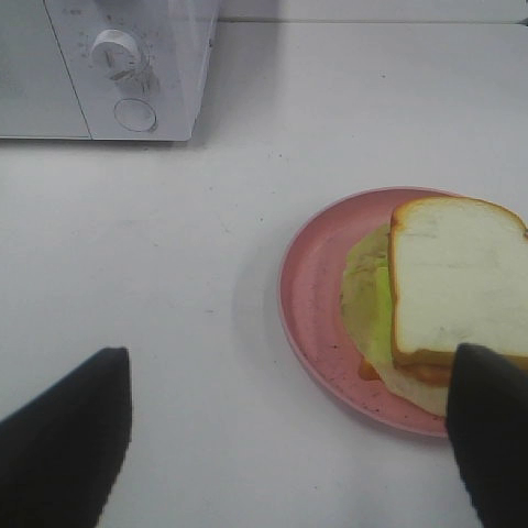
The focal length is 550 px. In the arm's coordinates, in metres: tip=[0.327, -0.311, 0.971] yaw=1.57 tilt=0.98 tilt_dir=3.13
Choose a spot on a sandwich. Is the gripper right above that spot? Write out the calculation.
Sandwich: at (466, 290)
Spot straight below the gripper: below the image
Gap right in the image ≈ 0.126 m
Gap up in the image ≈ 0.141 m
Image right, in the arm's axes = (cos(yaw), sin(yaw)) = (cos(1.57), sin(1.57)) = (0.001, 1.000)
Image up, in the arm's axes = (-sin(yaw), cos(yaw)) = (-1.000, 0.001)
Move = gap right × image right + gap up × image up = 0.126 × (0.001, 1.000) + 0.141 × (-1.000, 0.001) = (-0.141, 0.126) m
New position = tip + move = (0.327, -0.311) + (-0.141, 0.126) = (0.186, -0.185) m
Length of the move = √((-0.141)² + 0.126²) = 0.189 m
Lined up (within 0.02 m)? 0.189 ≥ 0.02, so no
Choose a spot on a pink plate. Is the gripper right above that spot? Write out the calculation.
Pink plate: at (307, 281)
Spot straight below the gripper: below the image
Gap right in the image ≈ 0.024 m
Gap up in the image ≈ 0.179 m
Image right, in the arm's axes = (cos(yaw), sin(yaw)) = (cos(1.57), sin(1.57)) = (0.001, 1.000)
Image up, in the arm's axes = (-sin(yaw), cos(yaw)) = (-1.000, 0.001)
Move = gap right × image right + gap up × image up = 0.024 × (0.001, 1.000) + 0.179 × (-1.000, 0.001) = (-0.179, 0.024) m
New position = tip + move = (0.327, -0.311) + (-0.179, 0.024) = (0.148, -0.287) m
Length of the move = √((-0.179)² + 0.024²) = 0.181 m
Lined up (within 0.02 m)? 0.181 ≥ 0.02, so no
